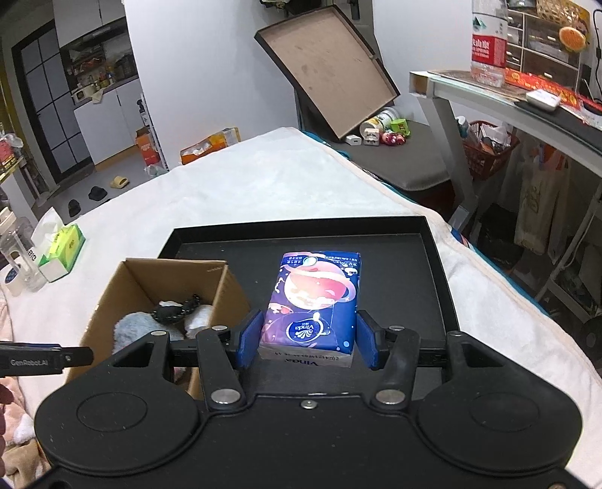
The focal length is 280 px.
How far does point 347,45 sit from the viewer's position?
75.5 centimetres

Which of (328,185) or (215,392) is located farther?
(328,185)

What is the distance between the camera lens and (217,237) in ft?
1.466

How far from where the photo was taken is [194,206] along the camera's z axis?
0.565 meters

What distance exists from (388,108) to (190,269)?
0.814 metres

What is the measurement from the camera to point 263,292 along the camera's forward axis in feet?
1.213

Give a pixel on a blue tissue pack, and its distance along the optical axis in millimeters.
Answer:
(315, 297), 134 millimeters

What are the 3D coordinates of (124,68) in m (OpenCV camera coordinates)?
(-1.815, -1.757, 1.888)

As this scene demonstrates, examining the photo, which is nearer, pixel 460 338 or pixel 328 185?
pixel 460 338

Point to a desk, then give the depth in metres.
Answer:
(508, 102), 0.252 metres

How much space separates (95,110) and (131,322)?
8.898 ft

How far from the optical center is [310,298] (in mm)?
134

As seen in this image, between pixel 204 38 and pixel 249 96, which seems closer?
pixel 204 38

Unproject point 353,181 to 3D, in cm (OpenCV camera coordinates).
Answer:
(8.9, -12.9, 54.0)

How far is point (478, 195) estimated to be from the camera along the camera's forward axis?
2.156 ft

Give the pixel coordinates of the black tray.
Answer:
(404, 276)

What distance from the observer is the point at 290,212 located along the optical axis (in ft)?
1.652

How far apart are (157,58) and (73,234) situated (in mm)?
1174

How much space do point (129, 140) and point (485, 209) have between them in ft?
9.381

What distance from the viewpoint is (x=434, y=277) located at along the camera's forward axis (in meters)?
0.347
